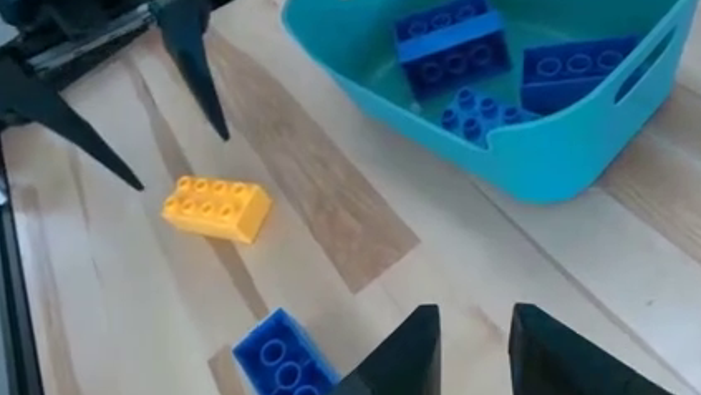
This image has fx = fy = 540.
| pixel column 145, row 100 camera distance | 0.494m |
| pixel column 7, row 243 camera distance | 0.452m |
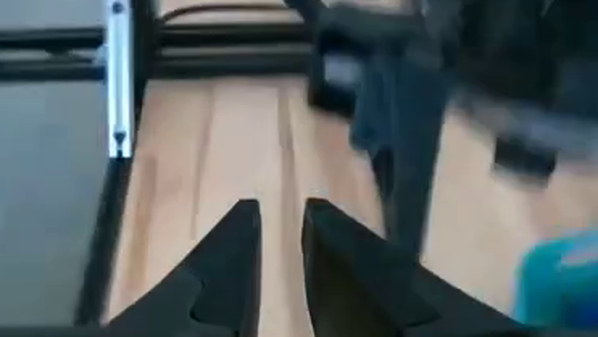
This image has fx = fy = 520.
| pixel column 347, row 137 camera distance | 0.470m |
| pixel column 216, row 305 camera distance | 0.064m |
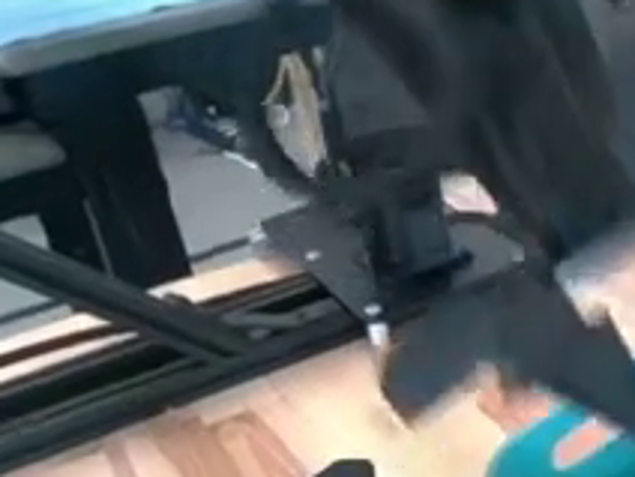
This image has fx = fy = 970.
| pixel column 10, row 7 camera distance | 1.145m |
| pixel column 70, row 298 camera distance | 0.564m |
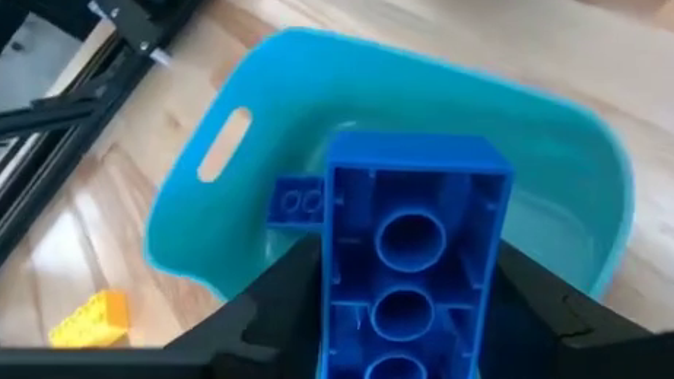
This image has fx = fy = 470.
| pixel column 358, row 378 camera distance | 0.101m |
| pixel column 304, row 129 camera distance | 0.285m |
